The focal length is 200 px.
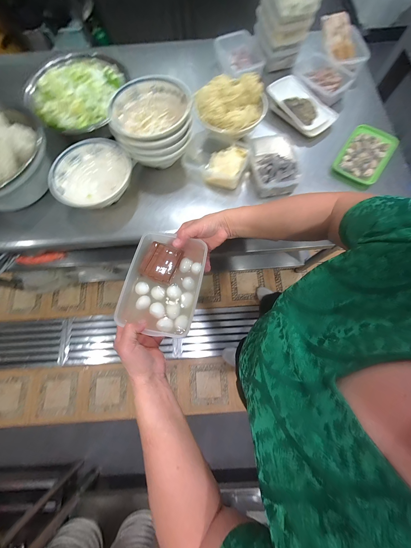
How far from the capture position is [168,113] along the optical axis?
1.885ft

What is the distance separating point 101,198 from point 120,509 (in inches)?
54.55

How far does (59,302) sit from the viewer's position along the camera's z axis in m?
1.293

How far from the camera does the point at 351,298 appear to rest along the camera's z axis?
23.1 centimetres

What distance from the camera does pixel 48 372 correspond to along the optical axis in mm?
1186

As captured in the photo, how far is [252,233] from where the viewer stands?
38.9 centimetres

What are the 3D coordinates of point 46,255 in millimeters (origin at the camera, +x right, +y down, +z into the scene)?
(-674, -78, 858)

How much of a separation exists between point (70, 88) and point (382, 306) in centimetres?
87.9

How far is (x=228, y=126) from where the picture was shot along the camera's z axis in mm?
567

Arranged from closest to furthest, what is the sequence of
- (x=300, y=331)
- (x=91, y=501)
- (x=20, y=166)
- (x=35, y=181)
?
(x=300, y=331) → (x=20, y=166) → (x=35, y=181) → (x=91, y=501)

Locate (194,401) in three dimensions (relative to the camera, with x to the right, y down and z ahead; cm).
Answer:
(-6.3, 71.7, 114.3)

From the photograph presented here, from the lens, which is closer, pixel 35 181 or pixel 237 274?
pixel 35 181

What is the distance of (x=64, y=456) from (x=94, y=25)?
2732 mm

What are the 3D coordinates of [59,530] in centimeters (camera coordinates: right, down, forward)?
(-55.5, 97.5, 77.4)

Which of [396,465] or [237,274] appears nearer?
[396,465]

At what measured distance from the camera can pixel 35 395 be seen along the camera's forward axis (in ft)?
3.761

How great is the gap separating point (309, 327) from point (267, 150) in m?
0.652

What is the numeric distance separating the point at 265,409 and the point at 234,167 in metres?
0.577

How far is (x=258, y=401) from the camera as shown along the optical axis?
23.8 centimetres

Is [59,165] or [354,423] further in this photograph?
[59,165]

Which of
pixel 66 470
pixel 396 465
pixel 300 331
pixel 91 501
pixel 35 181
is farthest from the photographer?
pixel 66 470

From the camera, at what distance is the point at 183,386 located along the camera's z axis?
116.4 cm

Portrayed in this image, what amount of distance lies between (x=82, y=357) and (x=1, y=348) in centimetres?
51.4
